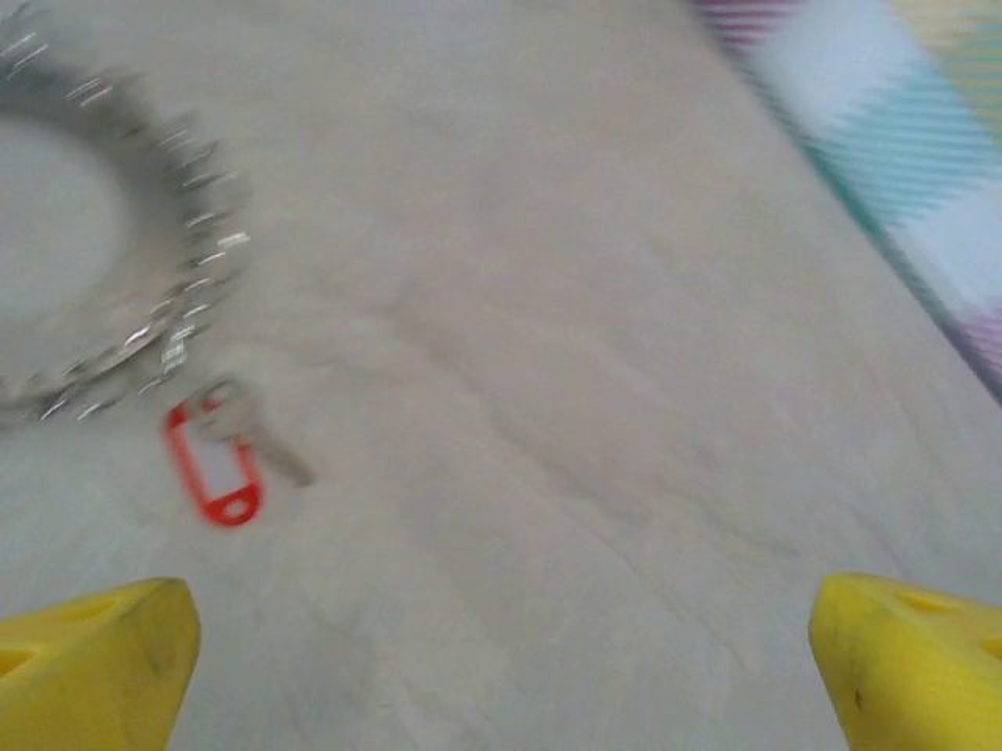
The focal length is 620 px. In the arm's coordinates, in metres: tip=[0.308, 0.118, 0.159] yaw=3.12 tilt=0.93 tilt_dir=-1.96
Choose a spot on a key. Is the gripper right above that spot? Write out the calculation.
Key: at (221, 460)
Going straight down, the gripper lands at: (320, 622)
Error right in the image ≈ -0.041 m
Error up in the image ≈ 0.055 m
Image right, in the arm's axes = (cos(yaw), sin(yaw)) = (cos(3.12), sin(3.12)) = (-1.000, 0.022)
Image up, in the arm's axes = (-sin(yaw), cos(yaw)) = (-0.022, -1.000)
Move = error right × image right + error up × image up = -0.041 × (-1.000, 0.022) + 0.055 × (-0.022, -1.000) = (0.040, -0.056) m
New position = tip + move = (0.308, 0.118) + (0.040, -0.056) = (0.348, 0.062) m
Length of the move = √(0.040² + (-0.056)²) = 0.069 m
Lined up (within 0.02 m)? 0.069 ≥ 0.02, so no
